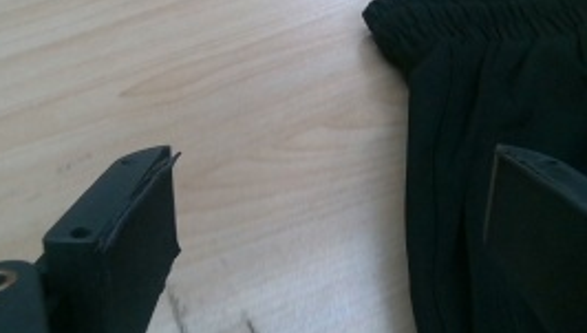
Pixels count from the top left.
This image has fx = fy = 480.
Could you estimate how far the spot at column 563, row 203 is from the camera?
Answer:
3.1 in.
Could you estimate how far the spot at column 190, row 331 is from the camera?
Answer:
6.2 in.
Could you estimate how far the spot at column 237, row 95 is from the camera?
Answer:
8.3 in.
Could you estimate how far the spot at column 457, row 276 is from the camera?
Answer:
6.5 in.
Could you estimate how far the spot at column 493, row 29 is from the camera?
Answer:
8.4 in.
Could you estimate how far the spot at column 429, row 62 is from the camera?
Answer:
7.9 in.
Tell me the distance between the camera and the spot at column 468, row 122.
Answer:
7.5 in.
Please give distance of the spot at column 457, row 276 from the spot at column 563, row 203.
Answer:
3.7 in.
